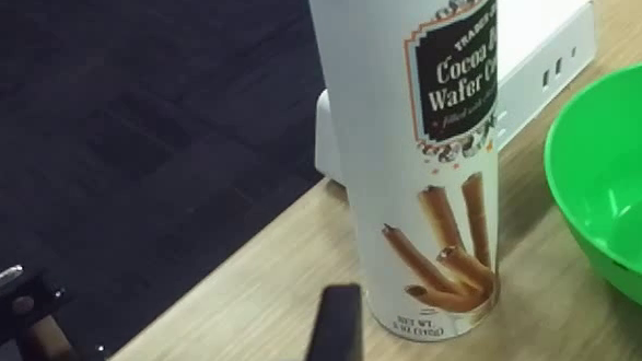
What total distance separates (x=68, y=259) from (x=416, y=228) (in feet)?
4.540

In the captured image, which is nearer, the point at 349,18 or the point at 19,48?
the point at 349,18

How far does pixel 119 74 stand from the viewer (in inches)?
77.14

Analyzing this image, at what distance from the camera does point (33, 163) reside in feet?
5.853

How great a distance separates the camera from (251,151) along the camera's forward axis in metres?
1.729

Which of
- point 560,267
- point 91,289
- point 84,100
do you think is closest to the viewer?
point 560,267

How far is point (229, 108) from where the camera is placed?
182.8 centimetres

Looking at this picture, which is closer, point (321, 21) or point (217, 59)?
point (321, 21)

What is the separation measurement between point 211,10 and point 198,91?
0.310 meters

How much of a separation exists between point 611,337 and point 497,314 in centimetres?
5.5

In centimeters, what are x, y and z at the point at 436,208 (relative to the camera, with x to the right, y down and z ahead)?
(4.7, 1.1, 31.9)

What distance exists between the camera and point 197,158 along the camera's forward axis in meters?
1.739

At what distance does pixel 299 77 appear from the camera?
187.8 centimetres

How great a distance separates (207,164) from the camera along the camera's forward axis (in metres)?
1.721

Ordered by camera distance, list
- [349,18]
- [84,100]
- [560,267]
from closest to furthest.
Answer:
[349,18]
[560,267]
[84,100]

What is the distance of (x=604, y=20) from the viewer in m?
0.537

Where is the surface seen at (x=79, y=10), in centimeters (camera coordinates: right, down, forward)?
(-60.1, -42.8, 216.9)

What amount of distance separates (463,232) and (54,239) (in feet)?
4.693

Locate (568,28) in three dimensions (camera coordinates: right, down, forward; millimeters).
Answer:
(143, -88, 454)

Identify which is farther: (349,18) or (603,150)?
(603,150)

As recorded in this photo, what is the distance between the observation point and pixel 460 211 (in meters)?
0.323

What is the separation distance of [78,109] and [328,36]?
1.701 m
